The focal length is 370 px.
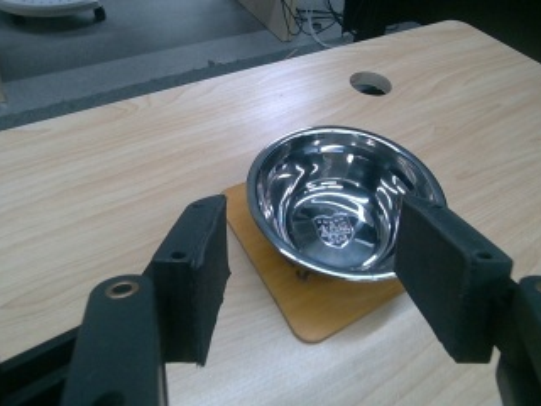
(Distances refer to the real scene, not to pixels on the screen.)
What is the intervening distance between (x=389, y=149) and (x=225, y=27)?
1660 mm

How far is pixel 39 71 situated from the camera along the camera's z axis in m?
1.40

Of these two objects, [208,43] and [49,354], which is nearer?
[49,354]

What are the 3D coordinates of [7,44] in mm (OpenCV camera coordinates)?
(-1073, -646, 1497)

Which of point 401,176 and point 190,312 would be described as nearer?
point 190,312

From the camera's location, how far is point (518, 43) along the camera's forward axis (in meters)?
1.15

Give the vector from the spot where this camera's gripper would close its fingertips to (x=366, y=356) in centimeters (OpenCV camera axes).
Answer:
(4.9, 8.8, 11.4)

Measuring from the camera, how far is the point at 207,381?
213mm

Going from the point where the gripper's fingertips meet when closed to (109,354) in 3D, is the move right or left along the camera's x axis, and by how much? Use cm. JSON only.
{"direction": "left", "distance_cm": 3.4}

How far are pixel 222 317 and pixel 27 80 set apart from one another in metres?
1.52

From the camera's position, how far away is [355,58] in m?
0.46

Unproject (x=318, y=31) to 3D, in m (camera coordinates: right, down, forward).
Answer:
(0.230, -0.818, 1.739)

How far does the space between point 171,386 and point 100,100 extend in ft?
4.32

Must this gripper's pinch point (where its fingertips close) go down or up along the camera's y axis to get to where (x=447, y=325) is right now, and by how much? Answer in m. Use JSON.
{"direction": "down", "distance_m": 0.019}

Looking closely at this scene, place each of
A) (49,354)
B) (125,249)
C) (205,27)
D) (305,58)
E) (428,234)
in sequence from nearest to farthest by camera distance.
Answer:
(49,354) → (428,234) → (125,249) → (305,58) → (205,27)

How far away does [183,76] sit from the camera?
143.2 centimetres

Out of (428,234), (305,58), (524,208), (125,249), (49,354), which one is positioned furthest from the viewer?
(305,58)

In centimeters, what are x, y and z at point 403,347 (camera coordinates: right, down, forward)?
(8.5, 9.2, 23.2)

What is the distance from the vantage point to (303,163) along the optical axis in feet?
0.94

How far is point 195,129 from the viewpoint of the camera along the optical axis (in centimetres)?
35.2

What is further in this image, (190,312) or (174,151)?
(174,151)

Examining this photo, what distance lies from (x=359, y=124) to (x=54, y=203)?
0.28m

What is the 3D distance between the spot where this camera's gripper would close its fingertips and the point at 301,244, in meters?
0.16

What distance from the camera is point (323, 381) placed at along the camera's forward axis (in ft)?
0.71

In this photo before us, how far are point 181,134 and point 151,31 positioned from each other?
155.0cm

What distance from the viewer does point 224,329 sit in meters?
0.23
